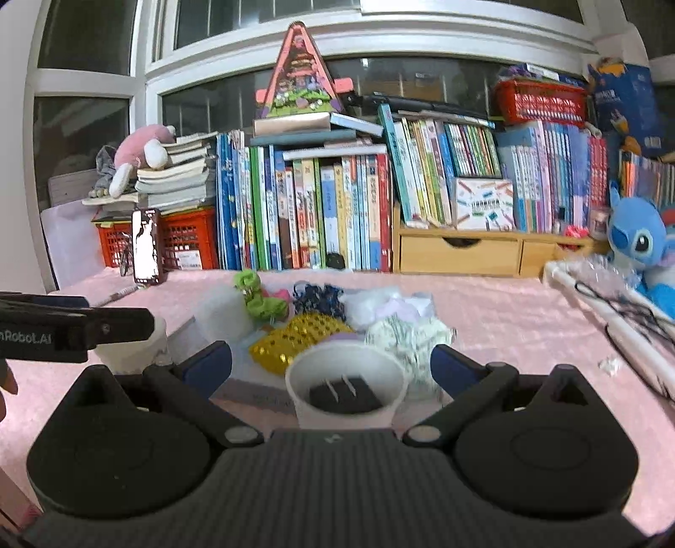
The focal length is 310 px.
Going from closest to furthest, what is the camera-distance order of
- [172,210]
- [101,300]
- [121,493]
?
[121,493] → [101,300] → [172,210]

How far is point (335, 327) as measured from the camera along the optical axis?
357 mm

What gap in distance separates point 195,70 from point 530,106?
2.862 feet

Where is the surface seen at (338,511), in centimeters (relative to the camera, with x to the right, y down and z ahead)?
(0.1, 3.7, 3.7)

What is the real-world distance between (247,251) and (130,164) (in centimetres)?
35.9

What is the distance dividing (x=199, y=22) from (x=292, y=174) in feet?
2.42

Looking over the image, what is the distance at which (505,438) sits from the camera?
1.96 inches

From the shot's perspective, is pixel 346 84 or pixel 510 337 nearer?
pixel 510 337

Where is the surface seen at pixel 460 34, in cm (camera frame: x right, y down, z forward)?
(30.7, -57.4, 56.2)

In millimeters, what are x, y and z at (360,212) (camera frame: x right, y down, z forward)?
(52, -114, 616)

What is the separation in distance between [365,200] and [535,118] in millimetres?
412

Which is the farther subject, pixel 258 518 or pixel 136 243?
pixel 136 243

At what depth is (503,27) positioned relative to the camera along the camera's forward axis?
0.50 m

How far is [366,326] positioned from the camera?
14.39 inches

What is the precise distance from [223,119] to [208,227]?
462 mm

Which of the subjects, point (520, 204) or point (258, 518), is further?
point (520, 204)

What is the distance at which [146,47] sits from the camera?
0.68 metres

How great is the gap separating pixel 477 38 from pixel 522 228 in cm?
48.5

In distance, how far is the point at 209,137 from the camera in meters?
0.58

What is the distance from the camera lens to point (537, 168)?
49.7 centimetres

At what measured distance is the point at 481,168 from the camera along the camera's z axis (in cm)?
56.6

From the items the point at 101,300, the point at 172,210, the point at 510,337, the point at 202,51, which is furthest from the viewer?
the point at 202,51

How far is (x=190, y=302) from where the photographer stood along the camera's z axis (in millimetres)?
501
